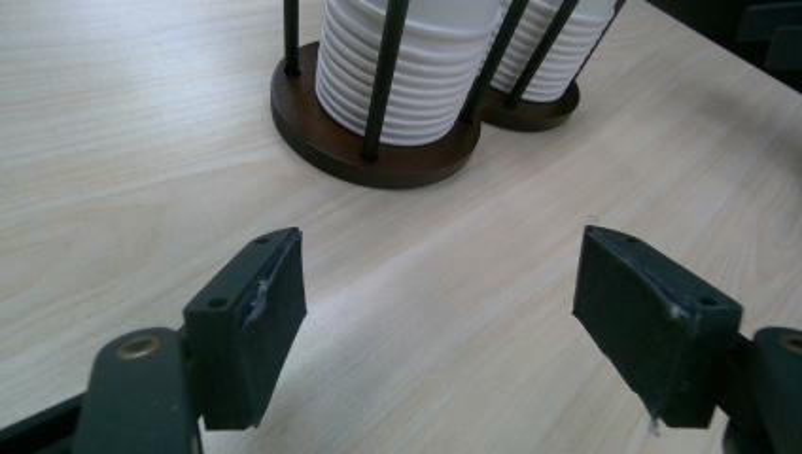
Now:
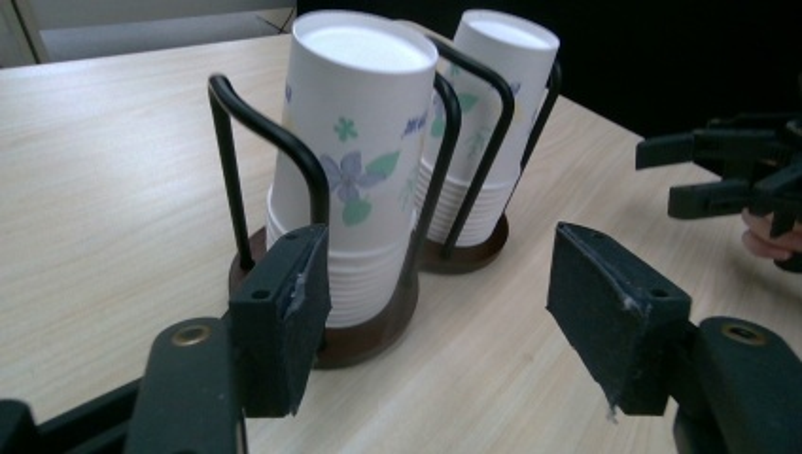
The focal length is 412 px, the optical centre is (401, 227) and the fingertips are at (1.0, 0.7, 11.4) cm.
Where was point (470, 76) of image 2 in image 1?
out of view
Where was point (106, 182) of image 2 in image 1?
out of view
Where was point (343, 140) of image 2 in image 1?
out of view
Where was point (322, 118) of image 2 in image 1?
out of view
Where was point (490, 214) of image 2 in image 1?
[572, 61]
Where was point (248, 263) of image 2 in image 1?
[294, 71]
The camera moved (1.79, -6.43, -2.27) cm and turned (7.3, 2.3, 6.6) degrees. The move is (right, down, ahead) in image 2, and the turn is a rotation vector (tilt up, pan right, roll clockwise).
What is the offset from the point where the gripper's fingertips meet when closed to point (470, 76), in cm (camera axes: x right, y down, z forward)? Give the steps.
Same point in image 1: out of view, so can't triangulate
Depth by eye ≈ 21.1 cm
Right of the camera = (x - centre x) · depth / focal length = (470 - 401) · 21.1 / 412 = 3.5 cm
Down from the camera = (y - centre y) · depth / focal length = (76 - 227) · 21.1 / 412 = -7.7 cm
From the fingertips = (right, down, depth) - fingertips = (3.5, -7.7, 21.1) - (1.0, 0.7, 11.4) = (2.5, -8.4, 9.7) cm
Between the fingers? no
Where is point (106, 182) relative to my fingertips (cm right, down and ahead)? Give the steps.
Same point in image 1: out of view, so can't triangulate
Depth by eye ≈ 26.9 cm
Right of the camera ≈ -19.5 cm
Down from the camera ≈ -3.0 cm
From the fingertips = (right, down, depth) - fingertips = (-19.5, -3.0, 26.9) - (1.0, 0.7, 11.4) = (-20.5, -3.7, 15.5) cm
Between the fingers? no
